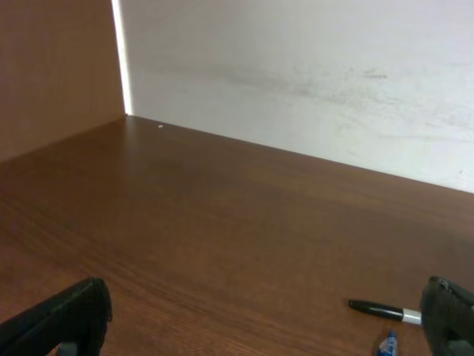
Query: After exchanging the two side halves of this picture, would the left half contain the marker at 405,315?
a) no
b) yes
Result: b)
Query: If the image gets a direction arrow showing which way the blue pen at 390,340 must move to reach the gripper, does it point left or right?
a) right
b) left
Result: b)
